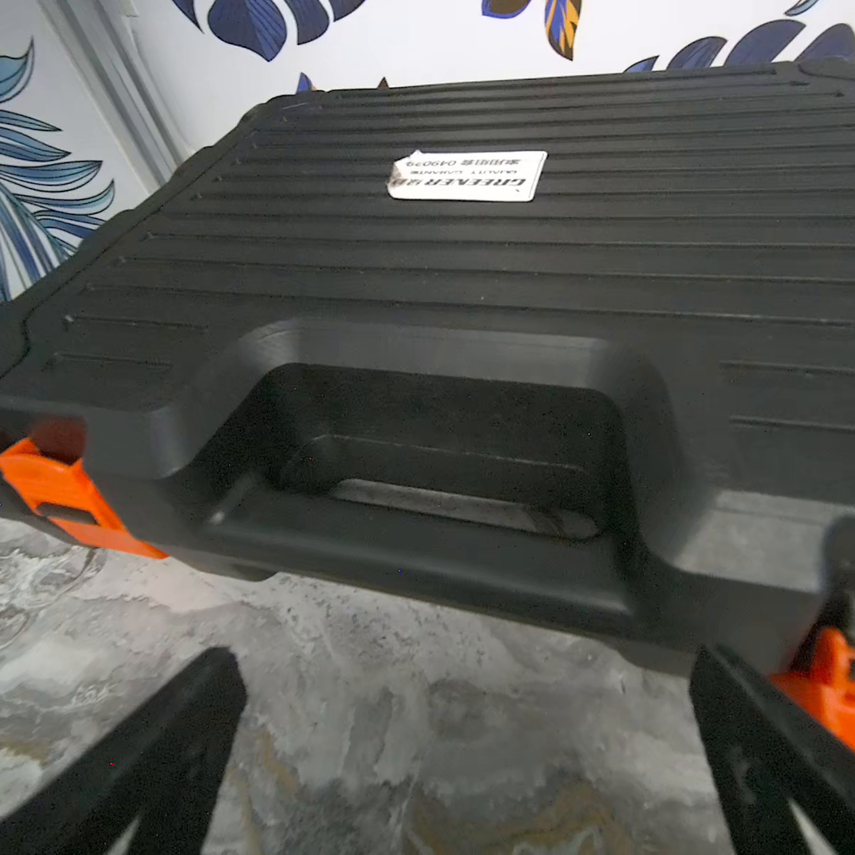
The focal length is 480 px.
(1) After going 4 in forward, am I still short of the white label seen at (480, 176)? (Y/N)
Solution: Y
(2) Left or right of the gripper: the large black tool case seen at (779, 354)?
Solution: right
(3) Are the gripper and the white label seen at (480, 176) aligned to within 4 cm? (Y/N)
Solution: N
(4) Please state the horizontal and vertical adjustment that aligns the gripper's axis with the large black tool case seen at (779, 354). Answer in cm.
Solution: right: 7.4 cm and up: 4.7 cm
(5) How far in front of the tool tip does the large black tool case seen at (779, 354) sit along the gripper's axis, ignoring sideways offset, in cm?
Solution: approx. 4.4 cm
